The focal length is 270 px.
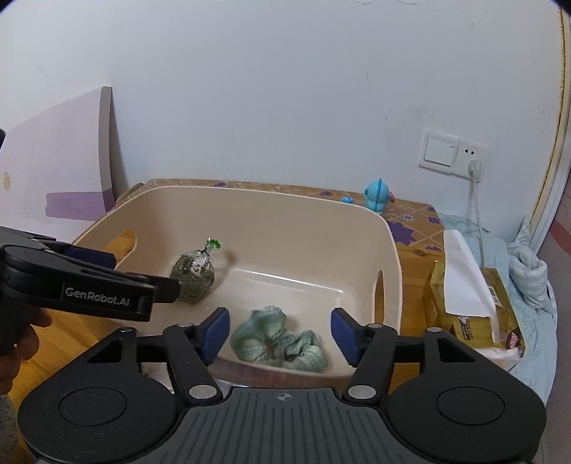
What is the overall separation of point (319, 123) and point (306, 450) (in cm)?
58.0

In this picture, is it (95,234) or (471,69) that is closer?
(95,234)

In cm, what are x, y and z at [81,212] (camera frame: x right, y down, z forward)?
(-62.6, -7.3, 65.5)

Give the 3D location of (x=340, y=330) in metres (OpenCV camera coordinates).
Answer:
(0.024, 0.042, 0.109)

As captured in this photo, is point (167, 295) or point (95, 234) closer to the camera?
point (167, 295)

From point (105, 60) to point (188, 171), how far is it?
436mm

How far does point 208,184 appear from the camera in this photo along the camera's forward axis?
24.78 inches

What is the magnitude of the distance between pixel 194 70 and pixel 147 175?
1.078 feet

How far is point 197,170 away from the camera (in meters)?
0.656

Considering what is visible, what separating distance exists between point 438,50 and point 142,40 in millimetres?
682

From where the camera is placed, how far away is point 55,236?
727 mm

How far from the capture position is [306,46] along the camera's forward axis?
0.459 meters

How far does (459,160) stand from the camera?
508 mm

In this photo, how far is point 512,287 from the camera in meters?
0.407

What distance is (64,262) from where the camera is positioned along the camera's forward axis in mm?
105

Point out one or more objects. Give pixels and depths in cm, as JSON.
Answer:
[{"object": "yellow tissue box", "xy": [477, 329], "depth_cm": 19.9}, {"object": "herb bag", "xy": [193, 273], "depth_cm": 31.1}, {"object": "crumpled cloth", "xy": [278, 346], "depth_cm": 23.4}, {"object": "tub", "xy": [272, 194], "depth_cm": 30.3}]

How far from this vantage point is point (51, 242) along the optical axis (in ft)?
0.499

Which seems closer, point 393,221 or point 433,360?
point 433,360
